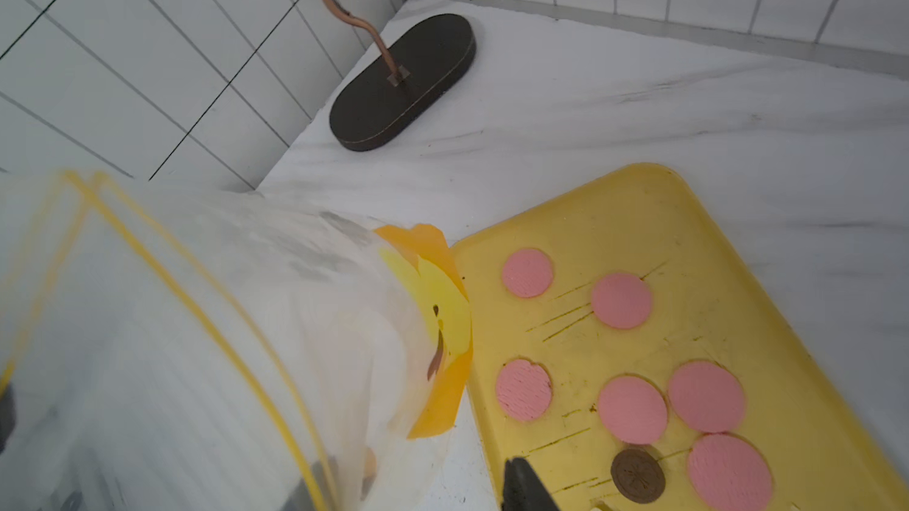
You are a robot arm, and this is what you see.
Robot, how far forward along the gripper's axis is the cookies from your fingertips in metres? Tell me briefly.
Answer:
0.15 m or so.
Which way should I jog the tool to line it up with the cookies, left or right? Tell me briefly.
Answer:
Should be right.
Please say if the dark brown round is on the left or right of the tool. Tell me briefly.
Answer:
It's right for the dark brown round.
